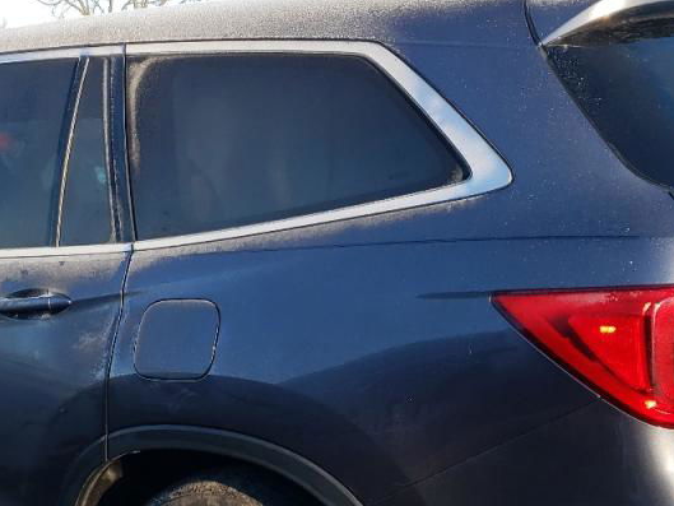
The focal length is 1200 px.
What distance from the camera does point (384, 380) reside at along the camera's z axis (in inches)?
98.1

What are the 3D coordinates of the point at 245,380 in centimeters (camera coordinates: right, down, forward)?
(-20, 28, 263)

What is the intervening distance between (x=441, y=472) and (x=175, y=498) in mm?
718

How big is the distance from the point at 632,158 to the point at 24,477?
167cm

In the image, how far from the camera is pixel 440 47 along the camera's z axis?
2710mm

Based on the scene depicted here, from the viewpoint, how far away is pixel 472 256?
8.11 feet

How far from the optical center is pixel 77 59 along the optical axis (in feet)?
10.6

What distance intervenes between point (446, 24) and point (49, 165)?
3.69 ft

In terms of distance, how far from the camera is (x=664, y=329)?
7.63 feet

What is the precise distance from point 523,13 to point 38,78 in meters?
1.34

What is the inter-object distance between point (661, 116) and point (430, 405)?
0.76 meters

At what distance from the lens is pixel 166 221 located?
9.64 ft

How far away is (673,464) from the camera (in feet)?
7.64

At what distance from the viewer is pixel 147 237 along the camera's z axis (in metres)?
2.95

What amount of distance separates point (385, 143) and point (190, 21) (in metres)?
0.73

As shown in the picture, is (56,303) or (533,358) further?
(56,303)

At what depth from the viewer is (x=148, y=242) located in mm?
2933

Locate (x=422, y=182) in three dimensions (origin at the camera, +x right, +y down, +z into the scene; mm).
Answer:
(176, -146, 2626)

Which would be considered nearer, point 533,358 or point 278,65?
point 533,358

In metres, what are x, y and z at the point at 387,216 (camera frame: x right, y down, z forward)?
(0.10, -0.08, 2.62)
